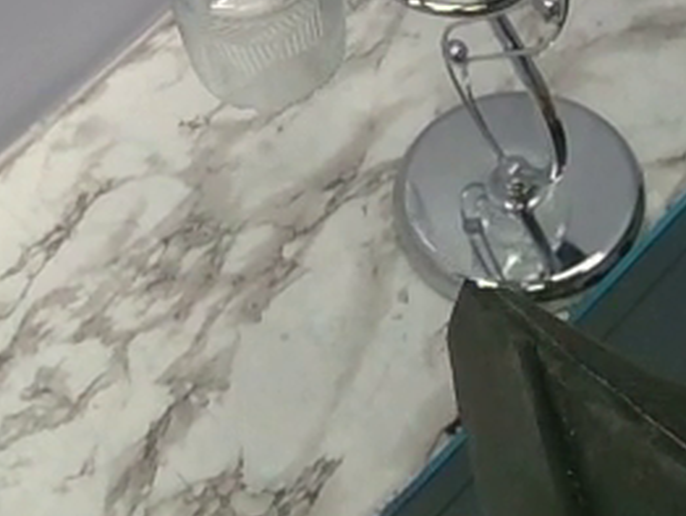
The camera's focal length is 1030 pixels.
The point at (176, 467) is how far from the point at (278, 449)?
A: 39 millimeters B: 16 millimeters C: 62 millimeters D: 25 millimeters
C
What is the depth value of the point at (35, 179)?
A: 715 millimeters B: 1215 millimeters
A
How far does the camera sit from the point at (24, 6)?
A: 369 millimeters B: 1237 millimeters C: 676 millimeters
C
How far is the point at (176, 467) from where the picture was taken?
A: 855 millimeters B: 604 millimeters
B
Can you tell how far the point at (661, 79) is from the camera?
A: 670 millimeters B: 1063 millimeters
A
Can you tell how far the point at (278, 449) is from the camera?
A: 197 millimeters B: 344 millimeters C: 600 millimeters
C
